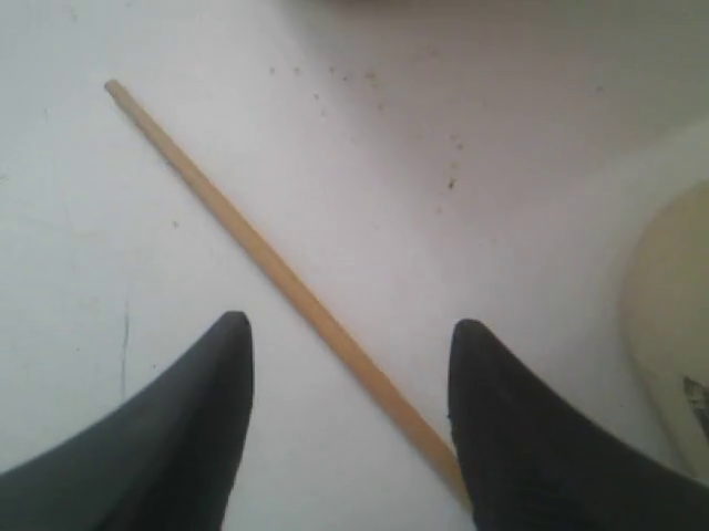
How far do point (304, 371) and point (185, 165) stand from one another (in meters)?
0.086

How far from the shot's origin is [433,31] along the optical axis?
8.58 inches

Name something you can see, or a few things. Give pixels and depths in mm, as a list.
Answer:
- chopstick (222, 212): 195 mm

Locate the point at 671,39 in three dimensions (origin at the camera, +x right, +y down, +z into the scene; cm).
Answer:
(12.7, -8.1, 21.9)

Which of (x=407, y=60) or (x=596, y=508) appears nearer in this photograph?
(x=596, y=508)

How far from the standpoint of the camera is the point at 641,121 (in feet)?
0.688

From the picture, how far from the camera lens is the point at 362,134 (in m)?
0.205

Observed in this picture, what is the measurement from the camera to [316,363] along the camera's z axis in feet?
0.603

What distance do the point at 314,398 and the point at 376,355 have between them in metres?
0.025

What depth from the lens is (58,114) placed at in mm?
207

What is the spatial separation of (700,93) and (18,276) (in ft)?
0.855

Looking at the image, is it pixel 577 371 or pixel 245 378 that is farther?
pixel 577 371

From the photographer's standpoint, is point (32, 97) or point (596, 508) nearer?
point (596, 508)

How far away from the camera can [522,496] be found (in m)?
0.071

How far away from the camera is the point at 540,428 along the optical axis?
0.083 m

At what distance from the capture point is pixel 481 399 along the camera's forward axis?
0.305 feet

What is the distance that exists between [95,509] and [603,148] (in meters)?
0.201

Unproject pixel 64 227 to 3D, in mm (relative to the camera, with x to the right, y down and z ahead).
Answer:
(-102, -5, 195)
